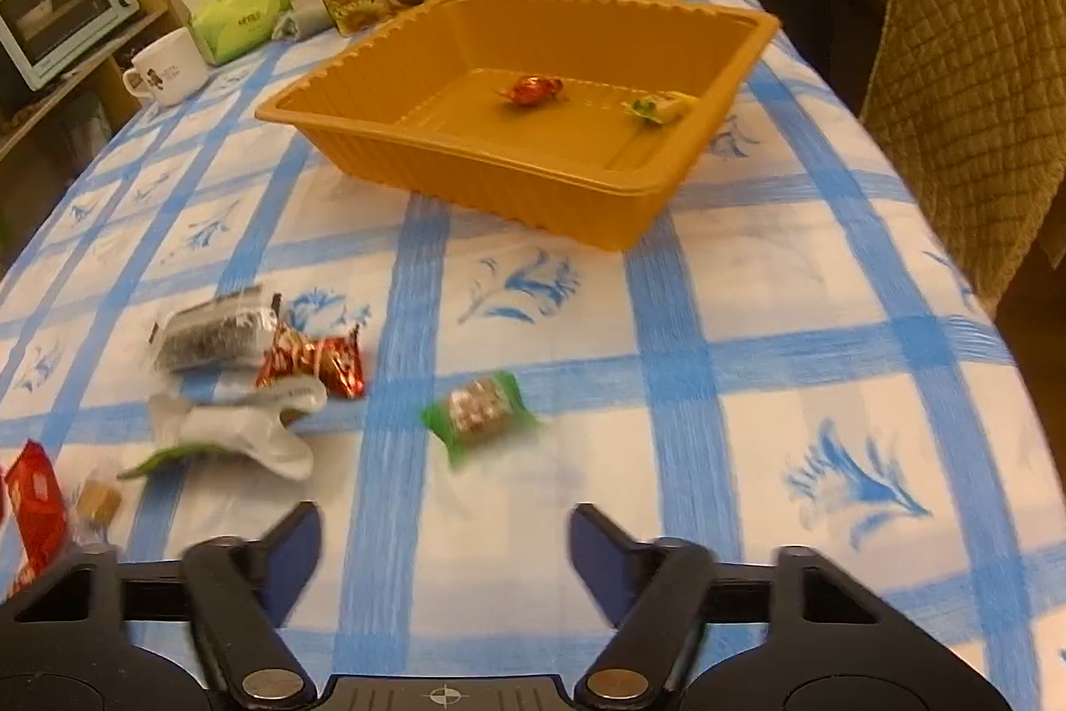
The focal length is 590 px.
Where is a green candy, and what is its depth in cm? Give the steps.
Pixel: (480, 410)
Edge pixels: (436, 437), (520, 393)
Size in pixels = sqrt((520 - 436)^2 + (437 - 393)^2) = 95 px
Real size ≈ 3.8 cm
Distance = focal length * real size / size in pixels = 590 * 3.8 / 95 = 23.6 cm
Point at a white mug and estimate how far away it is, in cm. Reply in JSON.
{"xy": [167, 64], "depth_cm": 60.5}
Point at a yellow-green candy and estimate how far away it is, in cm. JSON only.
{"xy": [662, 107], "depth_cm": 31.9}
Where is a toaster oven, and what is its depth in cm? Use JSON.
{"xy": [52, 7], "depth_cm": 96.1}
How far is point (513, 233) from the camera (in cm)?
30.2
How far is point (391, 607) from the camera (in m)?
0.200
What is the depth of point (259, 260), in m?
0.352
